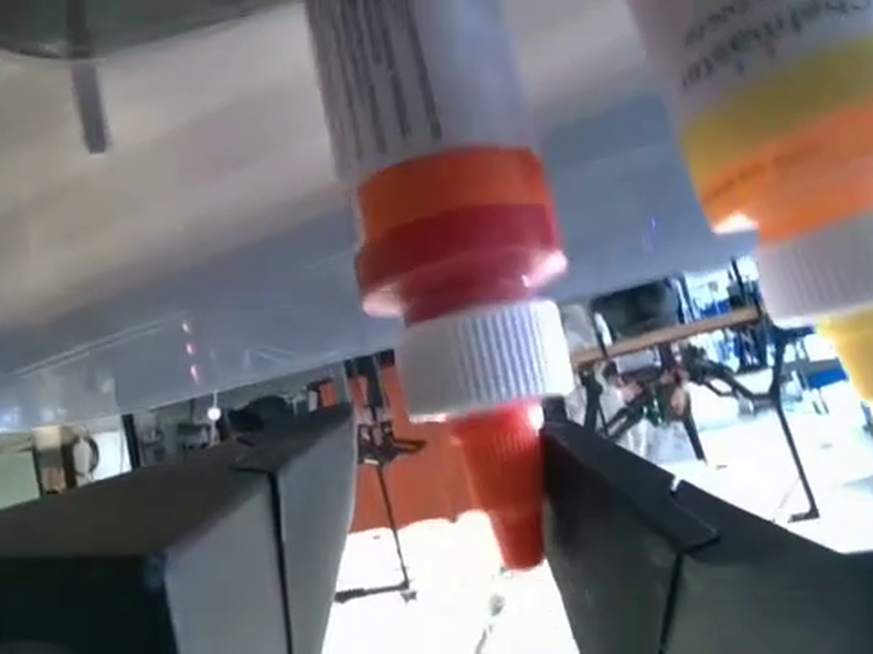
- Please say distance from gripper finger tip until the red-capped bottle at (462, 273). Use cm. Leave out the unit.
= 3.2
